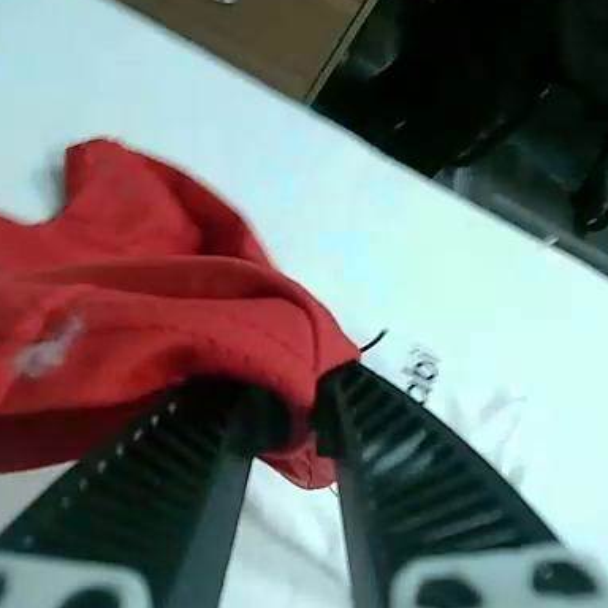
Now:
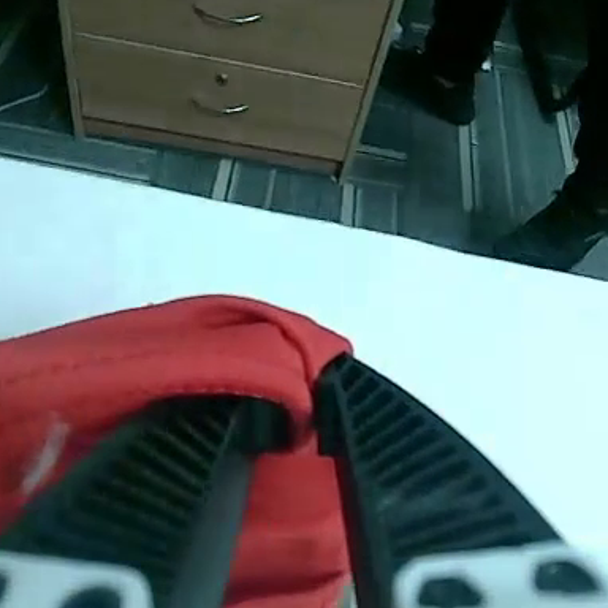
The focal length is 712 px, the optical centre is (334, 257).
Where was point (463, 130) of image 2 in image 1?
hidden
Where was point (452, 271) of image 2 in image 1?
[375, 161]
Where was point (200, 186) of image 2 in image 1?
hidden
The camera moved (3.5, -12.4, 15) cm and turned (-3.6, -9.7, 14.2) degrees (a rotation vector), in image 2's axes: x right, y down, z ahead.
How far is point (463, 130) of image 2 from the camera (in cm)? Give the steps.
In image 1: hidden, so can't triangulate
Depth by eye ≈ 154.7 cm
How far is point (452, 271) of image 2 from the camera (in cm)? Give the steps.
In image 1: (375, 161)
Lens distortion: small
With the camera's turn undone = (375, 161) rotated by (3.6, 9.7, -14.2) degrees = (467, 90)
Disparity in y = 90 - 271 = -181 px
Pixels from centre = 90 - 257 = -167 px
Depth = (focal length × move down - pixels from centre × move ahead) / disparity = (712 × (-12.4) - (-167) × 15) / (-181) = (-8828.8 - (-2505)) / (-181) = -6323.8 / (-181) = 34.9 cm
